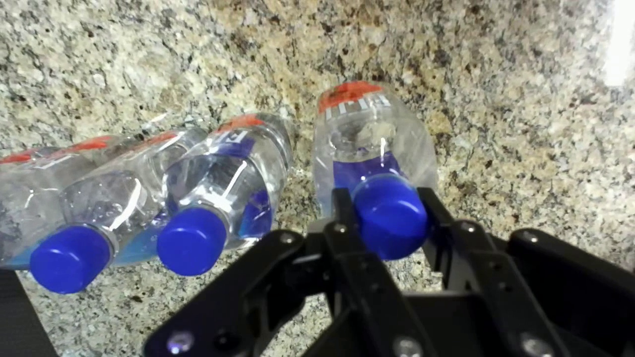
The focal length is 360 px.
Measured in 3D, the distance from the surface at (500, 272) to the granite counter at (496, 148) is 268 mm.
Judging by eye, the surface at (70, 59) is 320 mm from the camera.
The distance from the camera to the granite counter at (496, 148) is 332 mm.
From the lens, the surface at (101, 255) is about 188 mm away.
A string stretched from the surface at (70, 59) to the surface at (507, 262) would measure 372 mm.
Seen from the camera, of the surface at (507, 262) and the surface at (521, 208) the further one is the surface at (521, 208).
From the viewpoint of this photo, the surface at (540, 60) is 303 mm away.
The surface at (259, 136) sits 258 mm from the camera.
